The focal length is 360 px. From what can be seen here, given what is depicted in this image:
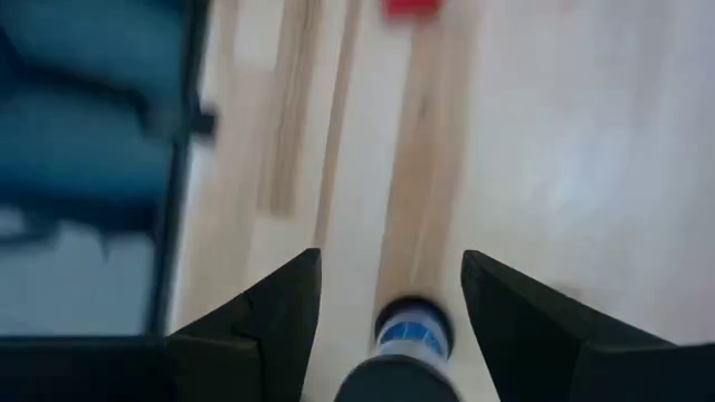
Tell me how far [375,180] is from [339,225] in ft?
0.118

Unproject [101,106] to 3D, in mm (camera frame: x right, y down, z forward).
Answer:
(-190, -73, 265)

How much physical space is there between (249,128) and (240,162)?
23 millimetres

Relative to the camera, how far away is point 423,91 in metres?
0.219

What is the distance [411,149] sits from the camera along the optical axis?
0.220 meters

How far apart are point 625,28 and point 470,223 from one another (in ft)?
0.444

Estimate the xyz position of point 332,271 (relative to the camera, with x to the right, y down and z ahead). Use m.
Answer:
(-0.017, 0.042, 0.228)

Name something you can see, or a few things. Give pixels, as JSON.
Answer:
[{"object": "blue label", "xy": [409, 332]}]

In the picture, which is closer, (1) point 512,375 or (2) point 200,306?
(1) point 512,375

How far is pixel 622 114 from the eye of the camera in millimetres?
197

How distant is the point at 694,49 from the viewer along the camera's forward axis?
191 mm

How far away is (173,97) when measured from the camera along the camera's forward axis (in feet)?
0.830

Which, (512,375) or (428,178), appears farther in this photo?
(428,178)

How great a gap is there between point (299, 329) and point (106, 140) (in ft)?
0.859

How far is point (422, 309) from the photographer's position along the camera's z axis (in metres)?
0.216

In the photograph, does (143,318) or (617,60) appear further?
(143,318)

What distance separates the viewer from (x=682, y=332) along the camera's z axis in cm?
18.9

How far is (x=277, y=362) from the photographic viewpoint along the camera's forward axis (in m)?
0.068
